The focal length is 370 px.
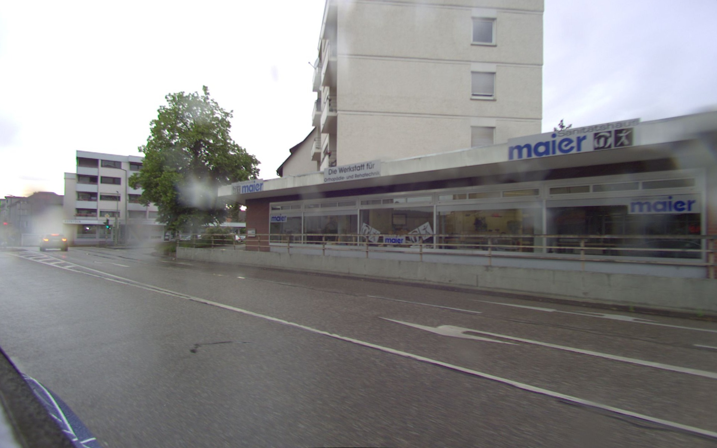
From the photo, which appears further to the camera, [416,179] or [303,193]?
[303,193]

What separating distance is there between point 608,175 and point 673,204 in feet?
5.17

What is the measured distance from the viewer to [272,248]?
17.8m

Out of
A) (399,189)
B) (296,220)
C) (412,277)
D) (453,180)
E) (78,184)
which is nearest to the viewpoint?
(412,277)

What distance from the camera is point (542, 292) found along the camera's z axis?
9828 mm

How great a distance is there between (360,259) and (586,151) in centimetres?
947

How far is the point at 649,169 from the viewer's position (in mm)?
9699

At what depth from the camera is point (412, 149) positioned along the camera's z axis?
18.6 metres

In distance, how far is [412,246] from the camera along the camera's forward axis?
14.5 m

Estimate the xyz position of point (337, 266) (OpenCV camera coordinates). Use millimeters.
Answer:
(-618, 1679, 14921)

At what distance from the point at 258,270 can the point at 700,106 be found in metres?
15.9

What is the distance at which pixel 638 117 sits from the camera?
8.82 m

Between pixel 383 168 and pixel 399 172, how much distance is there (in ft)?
2.45

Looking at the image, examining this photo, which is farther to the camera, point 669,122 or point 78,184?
point 78,184

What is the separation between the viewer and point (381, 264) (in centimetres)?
1342

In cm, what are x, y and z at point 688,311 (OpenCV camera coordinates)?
(704, 181, 782)

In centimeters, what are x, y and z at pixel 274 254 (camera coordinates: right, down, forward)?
(-375, 149, 1775)

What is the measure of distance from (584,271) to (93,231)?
80.0 metres

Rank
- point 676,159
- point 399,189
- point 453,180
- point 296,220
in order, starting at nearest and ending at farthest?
point 676,159
point 453,180
point 399,189
point 296,220

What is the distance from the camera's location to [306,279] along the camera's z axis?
45.0 feet

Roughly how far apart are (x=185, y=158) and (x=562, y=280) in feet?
107

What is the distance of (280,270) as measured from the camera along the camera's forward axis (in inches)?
682

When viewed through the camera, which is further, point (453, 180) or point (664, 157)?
point (453, 180)
